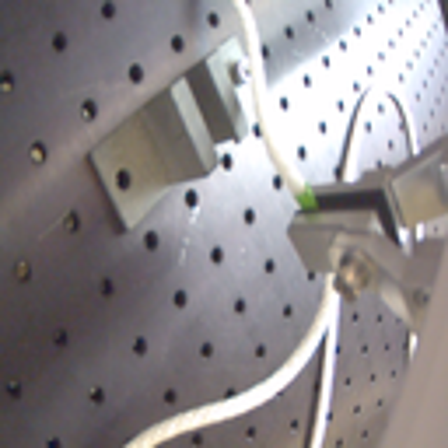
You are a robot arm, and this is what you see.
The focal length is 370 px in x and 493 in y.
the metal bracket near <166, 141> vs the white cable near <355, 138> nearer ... the metal bracket
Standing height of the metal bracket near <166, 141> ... 3 cm
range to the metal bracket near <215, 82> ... 14 cm
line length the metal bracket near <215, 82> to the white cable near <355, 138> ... 13 cm
